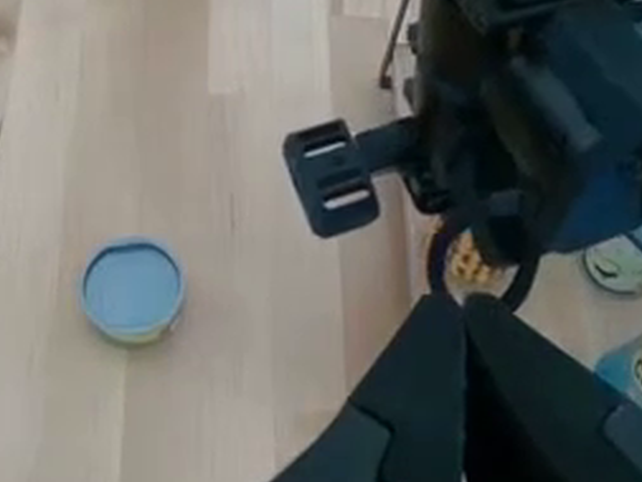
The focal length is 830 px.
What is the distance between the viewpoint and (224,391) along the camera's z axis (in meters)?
0.536

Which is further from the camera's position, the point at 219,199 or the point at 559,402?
the point at 219,199

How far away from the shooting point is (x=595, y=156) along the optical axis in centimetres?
27.3

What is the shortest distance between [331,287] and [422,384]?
19.47 inches

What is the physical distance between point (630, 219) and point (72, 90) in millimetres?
440

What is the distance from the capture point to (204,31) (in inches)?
25.36

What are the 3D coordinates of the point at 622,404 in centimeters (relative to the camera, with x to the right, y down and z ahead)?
(2.7, 1.5, 7.3)

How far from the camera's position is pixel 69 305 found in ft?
1.792

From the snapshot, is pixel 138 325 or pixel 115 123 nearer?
pixel 138 325

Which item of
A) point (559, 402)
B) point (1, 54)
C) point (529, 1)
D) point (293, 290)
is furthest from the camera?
point (1, 54)

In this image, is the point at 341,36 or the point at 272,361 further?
the point at 341,36

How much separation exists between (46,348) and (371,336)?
209mm

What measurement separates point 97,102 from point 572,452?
23.06 inches

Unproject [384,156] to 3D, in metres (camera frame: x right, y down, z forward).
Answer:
(0.032, -0.042, 0.400)

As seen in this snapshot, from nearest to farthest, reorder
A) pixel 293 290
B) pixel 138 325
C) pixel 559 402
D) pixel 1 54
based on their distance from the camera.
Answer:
1. pixel 559 402
2. pixel 138 325
3. pixel 293 290
4. pixel 1 54

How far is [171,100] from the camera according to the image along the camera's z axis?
61.6 centimetres

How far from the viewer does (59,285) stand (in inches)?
21.70

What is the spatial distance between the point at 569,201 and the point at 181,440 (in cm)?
32.2

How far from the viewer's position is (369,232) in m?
0.592

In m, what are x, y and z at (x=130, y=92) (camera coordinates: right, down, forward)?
(-0.140, -0.111, 0.614)

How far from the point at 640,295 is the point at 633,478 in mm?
521

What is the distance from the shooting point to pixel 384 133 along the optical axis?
40.4 centimetres

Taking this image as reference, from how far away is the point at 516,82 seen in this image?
294mm
